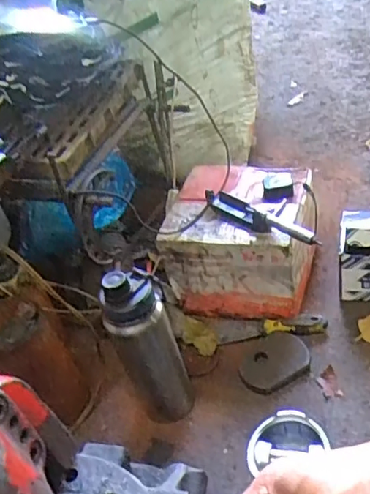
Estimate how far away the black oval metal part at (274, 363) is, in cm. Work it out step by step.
Edge pixels: (241, 381), (305, 344)
True span ≈ 11.9 cm
Span in pixels = √((305 - 241)² + (381 - 344)²) = 74 px
Focal length ≈ 550 px
Depth = focal length × true span / span in pixels = 550 × 11.9 / 74 = 88.4 cm
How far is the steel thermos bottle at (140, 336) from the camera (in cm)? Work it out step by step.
Edge pixels: (118, 270), (170, 421)
True span ≈ 22.2 cm
Span in pixels = √((170 - 118)² + (421 - 270)²) = 160 px
Depth = focal length × true span / span in pixels = 550 × 22.2 / 160 = 76.3 cm
